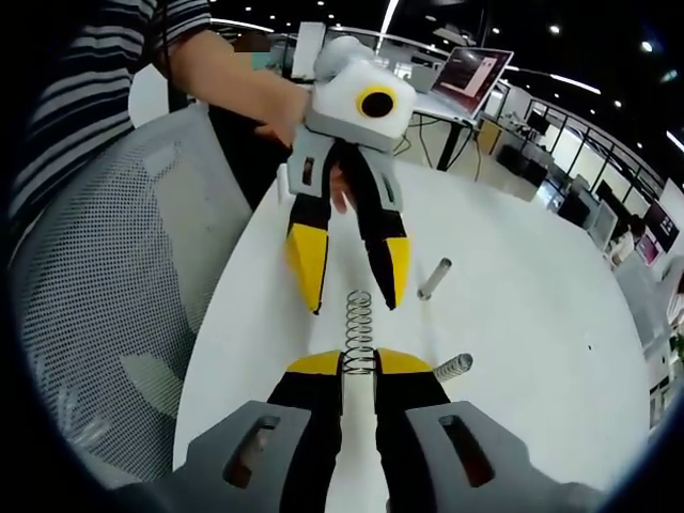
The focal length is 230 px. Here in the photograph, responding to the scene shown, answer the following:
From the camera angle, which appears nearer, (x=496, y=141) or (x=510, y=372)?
(x=510, y=372)

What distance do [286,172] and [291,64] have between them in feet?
17.885

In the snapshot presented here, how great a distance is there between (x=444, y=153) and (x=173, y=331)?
876 millimetres

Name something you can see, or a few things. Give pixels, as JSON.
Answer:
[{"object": "grey mesh chair", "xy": [119, 268]}, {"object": "spring", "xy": [360, 322]}]

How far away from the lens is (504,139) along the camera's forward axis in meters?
3.531

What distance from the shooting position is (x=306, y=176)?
14.3cm

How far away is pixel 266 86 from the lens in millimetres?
187

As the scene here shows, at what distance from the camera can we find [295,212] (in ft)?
0.428

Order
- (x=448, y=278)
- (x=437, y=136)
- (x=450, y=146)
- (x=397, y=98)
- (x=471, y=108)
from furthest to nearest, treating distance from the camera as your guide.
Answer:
(x=437, y=136) > (x=450, y=146) > (x=471, y=108) > (x=448, y=278) > (x=397, y=98)

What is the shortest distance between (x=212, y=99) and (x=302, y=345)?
0.993ft

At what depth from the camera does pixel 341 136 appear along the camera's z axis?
6.32 inches

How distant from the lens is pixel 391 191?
0.168 meters

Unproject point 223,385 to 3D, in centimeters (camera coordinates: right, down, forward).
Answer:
(-10.6, 11.0, 14.3)

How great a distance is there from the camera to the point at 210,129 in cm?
20.5

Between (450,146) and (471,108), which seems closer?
(471,108)

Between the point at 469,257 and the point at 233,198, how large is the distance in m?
0.344

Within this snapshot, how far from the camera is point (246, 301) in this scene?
20.3cm

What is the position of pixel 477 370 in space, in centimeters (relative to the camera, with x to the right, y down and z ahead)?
(13.1, 12.1, 18.5)
